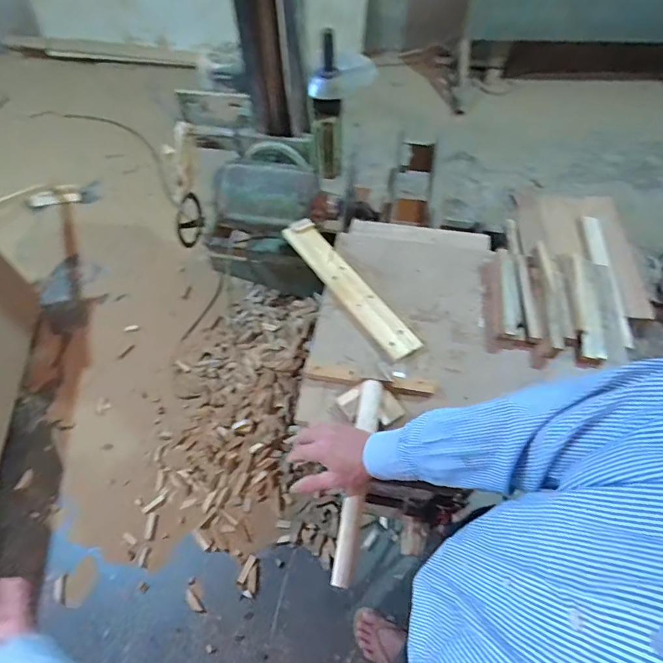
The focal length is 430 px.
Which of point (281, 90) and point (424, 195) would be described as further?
point (424, 195)

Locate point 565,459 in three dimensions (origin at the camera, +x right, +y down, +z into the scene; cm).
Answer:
(25.0, 13.7, 45.5)

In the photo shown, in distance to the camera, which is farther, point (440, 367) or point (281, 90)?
point (281, 90)

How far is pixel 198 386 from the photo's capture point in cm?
173.3

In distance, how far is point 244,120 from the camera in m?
1.337

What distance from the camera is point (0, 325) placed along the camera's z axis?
1.728 m

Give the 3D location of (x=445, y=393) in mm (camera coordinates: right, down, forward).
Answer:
(218, 117, 814)

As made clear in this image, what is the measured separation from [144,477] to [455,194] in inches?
85.89

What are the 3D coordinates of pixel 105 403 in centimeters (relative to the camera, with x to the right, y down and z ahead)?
(-90.7, 28.9, 171.2)

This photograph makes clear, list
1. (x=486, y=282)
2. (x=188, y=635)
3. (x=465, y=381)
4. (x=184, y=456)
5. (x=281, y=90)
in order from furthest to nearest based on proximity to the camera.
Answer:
(x=184, y=456), (x=188, y=635), (x=281, y=90), (x=486, y=282), (x=465, y=381)

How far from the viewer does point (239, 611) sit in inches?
53.11

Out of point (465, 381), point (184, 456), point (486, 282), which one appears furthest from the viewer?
point (184, 456)

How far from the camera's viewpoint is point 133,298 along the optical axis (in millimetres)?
2040

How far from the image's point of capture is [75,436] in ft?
5.313

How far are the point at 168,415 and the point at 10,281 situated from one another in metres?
0.878

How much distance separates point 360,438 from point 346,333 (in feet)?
0.821

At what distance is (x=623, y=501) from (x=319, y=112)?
1290mm

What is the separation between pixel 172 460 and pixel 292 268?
83.4cm

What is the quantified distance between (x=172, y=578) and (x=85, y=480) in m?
0.487

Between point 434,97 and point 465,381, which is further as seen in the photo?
point 434,97

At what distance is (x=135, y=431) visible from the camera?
1.668 metres

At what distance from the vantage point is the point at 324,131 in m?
1.318

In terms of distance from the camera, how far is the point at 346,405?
0.780 m
